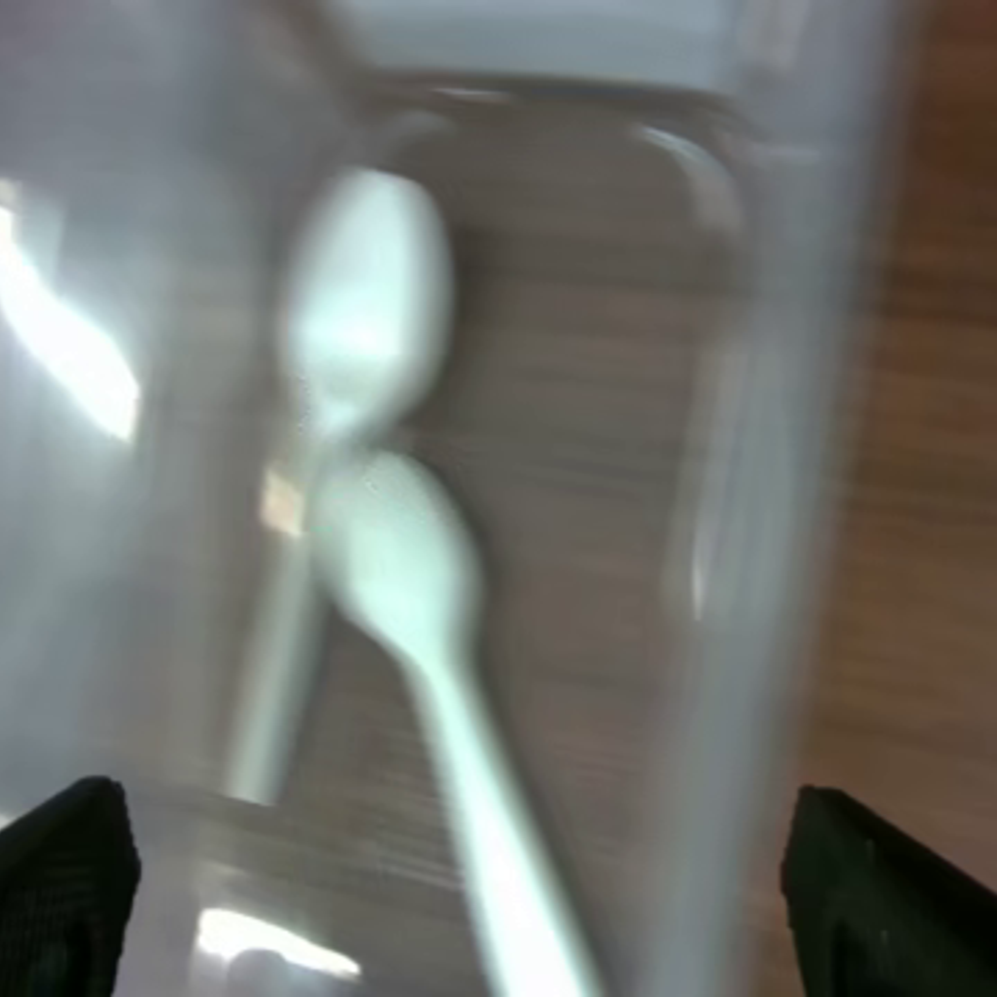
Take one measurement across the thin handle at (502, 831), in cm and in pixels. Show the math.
True size ≈ 2.1 cm
Edges: (455, 847), (531, 822)
Apparent size = sqrt((531 - 455)^2 + (847 - 822)^2) = 80 px
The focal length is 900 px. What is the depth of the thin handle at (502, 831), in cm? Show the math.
Distance from the camera = focal length * true size / apparent size = 900 * 2.1 / 80 = 23.6 cm
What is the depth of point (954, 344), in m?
0.21
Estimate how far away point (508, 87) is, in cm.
23.4
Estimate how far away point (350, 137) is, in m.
0.24
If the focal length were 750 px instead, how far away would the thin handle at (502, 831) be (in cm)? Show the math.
Distance from the camera = focal length * true size / apparent size = 750 * 2.1 / 80 = 19.7 cm
